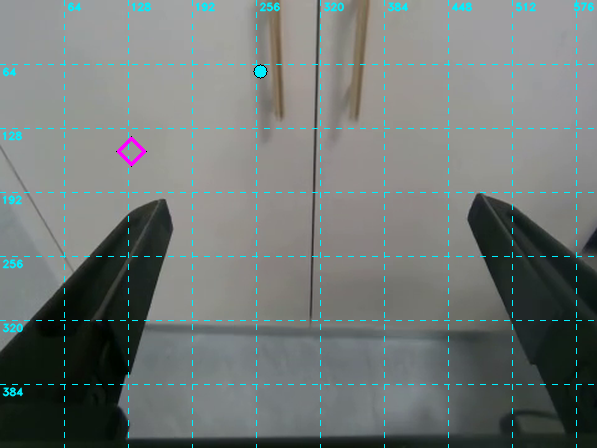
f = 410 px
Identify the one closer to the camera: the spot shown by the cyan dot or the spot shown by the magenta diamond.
spot shown by the cyan dot
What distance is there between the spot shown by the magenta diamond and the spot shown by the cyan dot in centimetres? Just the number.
18.8
